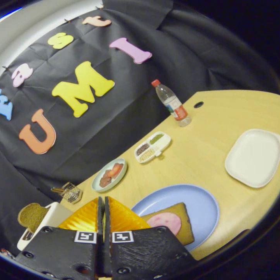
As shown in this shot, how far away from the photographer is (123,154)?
0.717m

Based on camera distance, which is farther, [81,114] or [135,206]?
[81,114]

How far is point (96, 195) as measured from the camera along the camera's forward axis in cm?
47.4

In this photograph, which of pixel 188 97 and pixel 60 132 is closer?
pixel 60 132

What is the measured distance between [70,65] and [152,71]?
0.575 m

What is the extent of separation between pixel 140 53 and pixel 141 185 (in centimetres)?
91.5

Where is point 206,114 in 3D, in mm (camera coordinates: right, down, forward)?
(306, -129, 496)

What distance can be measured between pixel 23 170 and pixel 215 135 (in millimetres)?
1221

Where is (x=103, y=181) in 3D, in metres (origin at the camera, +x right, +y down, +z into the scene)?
(-0.157, 0.217, 0.528)

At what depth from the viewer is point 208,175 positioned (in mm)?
245

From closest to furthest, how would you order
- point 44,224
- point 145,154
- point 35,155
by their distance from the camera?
point 44,224 < point 145,154 < point 35,155

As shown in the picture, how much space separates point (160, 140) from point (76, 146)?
1.829 feet

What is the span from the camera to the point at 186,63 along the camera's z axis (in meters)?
0.723

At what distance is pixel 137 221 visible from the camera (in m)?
0.085

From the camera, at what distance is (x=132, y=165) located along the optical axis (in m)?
0.537

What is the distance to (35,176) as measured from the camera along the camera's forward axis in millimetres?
690

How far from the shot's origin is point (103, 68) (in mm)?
690

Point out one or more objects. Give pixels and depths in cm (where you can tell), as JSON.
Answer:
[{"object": "white toaster", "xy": [55, 217], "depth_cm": 16.3}, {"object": "wooden table", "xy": [206, 155], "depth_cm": 30.6}, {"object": "small wire holder", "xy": [69, 191]}, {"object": "brown bread slice", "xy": [185, 231]}, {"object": "round pink ham slice", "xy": [165, 221], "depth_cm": 18.1}, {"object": "blue plate", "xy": [198, 198], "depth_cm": 19.9}]
